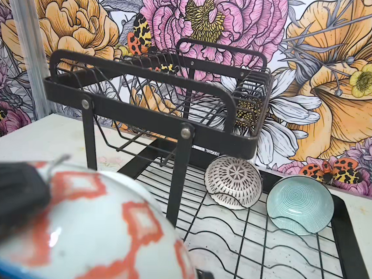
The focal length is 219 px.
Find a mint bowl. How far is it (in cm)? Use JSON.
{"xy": [300, 205], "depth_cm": 41.8}
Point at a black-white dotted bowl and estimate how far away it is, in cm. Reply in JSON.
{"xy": [233, 181], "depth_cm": 47.1}
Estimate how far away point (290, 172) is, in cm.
62.5
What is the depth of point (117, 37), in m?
0.576
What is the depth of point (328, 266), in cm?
35.3
